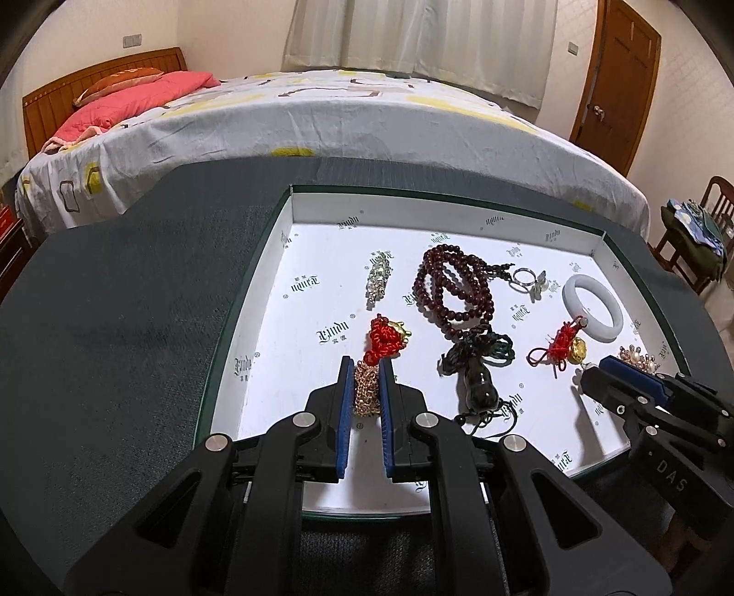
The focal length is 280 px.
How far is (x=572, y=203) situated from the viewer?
16.93 inches

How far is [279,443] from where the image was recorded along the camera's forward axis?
66 mm

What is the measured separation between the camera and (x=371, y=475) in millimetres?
105

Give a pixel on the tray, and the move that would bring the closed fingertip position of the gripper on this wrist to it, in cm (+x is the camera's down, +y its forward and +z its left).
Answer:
(294,216), offset (-10.0, 9.0, 6.0)

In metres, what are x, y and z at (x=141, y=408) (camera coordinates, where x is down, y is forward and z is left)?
(0.062, 0.108, 0.124)

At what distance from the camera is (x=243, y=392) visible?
0.124 metres

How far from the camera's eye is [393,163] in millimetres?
392

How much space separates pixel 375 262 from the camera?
7.79 inches

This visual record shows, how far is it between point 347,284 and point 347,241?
0.149ft

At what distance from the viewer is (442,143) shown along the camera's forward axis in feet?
1.313

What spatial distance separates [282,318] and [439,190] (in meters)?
0.275

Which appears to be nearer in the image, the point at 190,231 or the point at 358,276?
the point at 358,276

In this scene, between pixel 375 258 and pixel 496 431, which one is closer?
pixel 496 431

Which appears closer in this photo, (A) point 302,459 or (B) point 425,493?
(A) point 302,459

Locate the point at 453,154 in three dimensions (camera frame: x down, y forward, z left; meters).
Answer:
(-0.231, 0.407, -0.141)

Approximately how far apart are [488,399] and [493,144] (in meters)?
0.436

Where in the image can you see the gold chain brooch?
(366, 393)

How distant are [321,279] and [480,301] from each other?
0.336 ft

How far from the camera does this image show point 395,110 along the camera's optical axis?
380 millimetres
